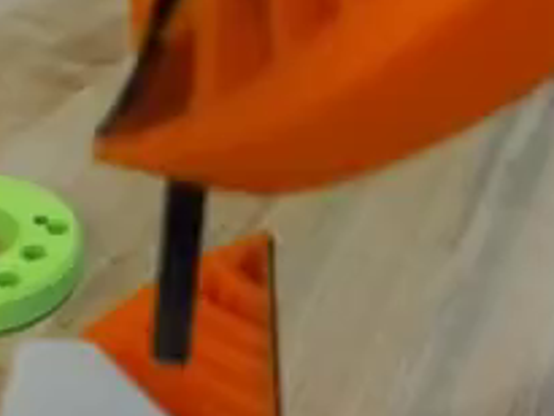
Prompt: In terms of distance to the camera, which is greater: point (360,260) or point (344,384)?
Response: point (360,260)

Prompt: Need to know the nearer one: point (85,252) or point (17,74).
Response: point (85,252)

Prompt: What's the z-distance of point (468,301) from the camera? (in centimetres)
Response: 43.9 centimetres

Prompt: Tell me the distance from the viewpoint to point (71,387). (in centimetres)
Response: 12.1 centimetres

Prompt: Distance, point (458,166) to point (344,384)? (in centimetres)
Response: 18.2 centimetres

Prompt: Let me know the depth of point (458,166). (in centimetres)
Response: 53.0 centimetres

